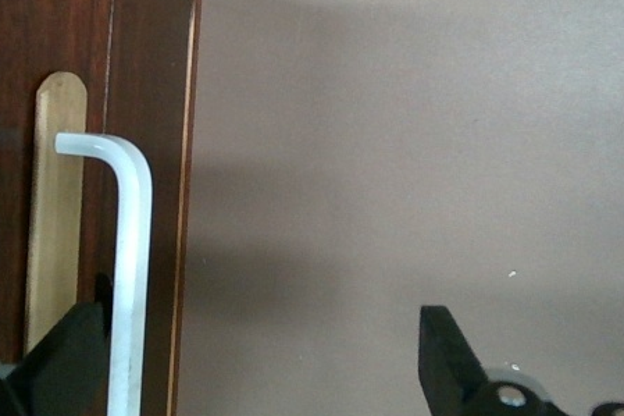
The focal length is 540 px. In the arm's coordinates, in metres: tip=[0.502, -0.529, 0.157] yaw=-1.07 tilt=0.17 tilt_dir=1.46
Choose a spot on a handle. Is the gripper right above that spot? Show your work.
Handle: at (131, 265)
Spot straight below the gripper: (316, 233)
Offset right in the image: about -0.046 m
Offset up in the image: about 0.017 m (measured parallel to the ground, though from here the point appears below the landing spot)
Image right, in the arm's axes = (cos(yaw), sin(yaw)) = (cos(-1.07), sin(-1.07)) = (0.480, -0.877)
Image up, in the arm's axes = (-sin(yaw), cos(yaw)) = (0.877, 0.480)
Move = offset right * image right + offset up * image up = -0.046 * (0.480, -0.877) + 0.017 * (0.877, 0.480) = (-0.007, 0.049) m
New position = tip + move = (0.502, -0.529) + (-0.007, 0.049) = (0.495, -0.480) m
Distance to move = sqrt((-0.007)^2 + 0.049^2) = 0.049 m
Lined up (within 0.02 m)? 0.049 >= 0.02, so no
